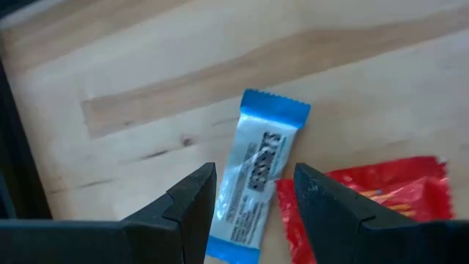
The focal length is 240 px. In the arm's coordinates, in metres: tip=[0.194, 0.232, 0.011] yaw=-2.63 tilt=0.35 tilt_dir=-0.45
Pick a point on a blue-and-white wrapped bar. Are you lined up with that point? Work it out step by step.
Blue-and-white wrapped bar: at (258, 172)
Where the gripper would land: (261, 169)
Gap right in the image ≈ -0.001 m
Gap up in the image ≈ -0.003 m
Image right, in the arm's axes = (cos(yaw), sin(yaw)) = (cos(-2.63), sin(-2.63)) = (-0.872, -0.490)
Image up, in the arm's axes = (-sin(yaw), cos(yaw)) = (0.490, -0.872)
Move = gap right * image right + gap up * image up = -0.001 * (-0.872, -0.490) + (-0.003) * (0.490, -0.872) = (-0.001, 0.003) m
Goal = tip + move = (0.194, 0.232) + (-0.001, 0.003) = (0.193, 0.235) m
Length of the move = sqrt((-0.001)^2 + 0.003^2) = 0.003 m
Lined up (within 0.02 m)? 0.003 < 0.02, so yes
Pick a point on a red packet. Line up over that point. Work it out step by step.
Red packet: at (412, 185)
Where the gripper would land: (261, 169)
Gap right in the image ≈ 0.074 m
Gap up in the image ≈ -0.007 m
Image right, in the arm's axes = (cos(yaw), sin(yaw)) = (cos(-2.63), sin(-2.63)) = (-0.872, -0.490)
Image up, in the arm's axes = (-sin(yaw), cos(yaw)) = (0.490, -0.872)
Move = gap right * image right + gap up * image up = 0.074 * (-0.872, -0.490) + (-0.007) * (0.490, -0.872) = (-0.068, -0.030) m
Goal = tip + move = (0.194, 0.232) + (-0.068, -0.030) = (0.126, 0.202) m
Length of the move = sqrt((-0.068)^2 + (-0.030)^2) = 0.074 m
Lined up to begin with (within 0.02 m)? 0.074 >= 0.02, so no
